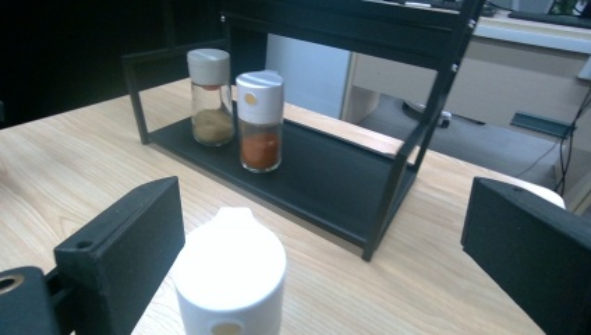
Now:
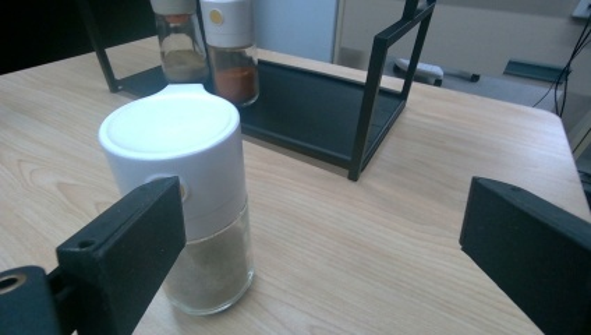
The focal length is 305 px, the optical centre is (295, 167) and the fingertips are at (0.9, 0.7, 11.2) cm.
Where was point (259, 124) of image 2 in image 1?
[283, 196]
